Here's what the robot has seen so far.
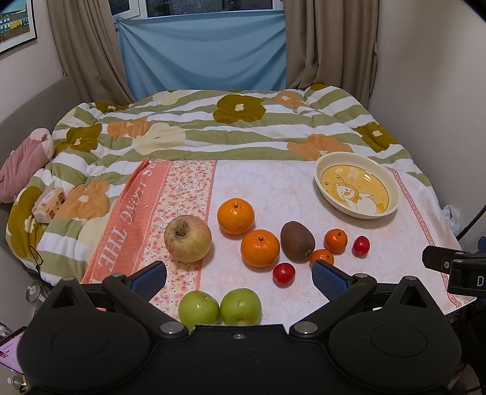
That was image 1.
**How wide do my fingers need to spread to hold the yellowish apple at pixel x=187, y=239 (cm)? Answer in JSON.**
{"value_cm": 7.0}

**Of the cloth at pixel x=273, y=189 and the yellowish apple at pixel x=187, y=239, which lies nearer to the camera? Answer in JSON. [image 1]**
{"value": "yellowish apple"}

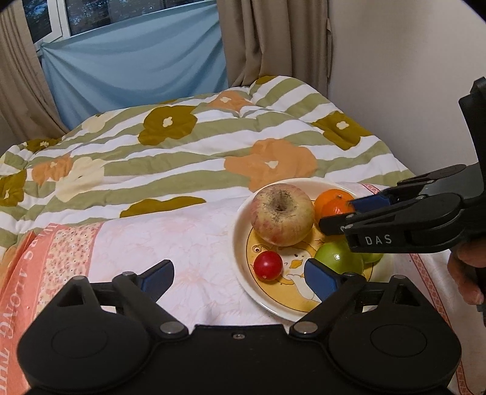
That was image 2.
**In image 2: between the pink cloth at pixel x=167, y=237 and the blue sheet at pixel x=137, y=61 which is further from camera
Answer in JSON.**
{"value": "blue sheet"}

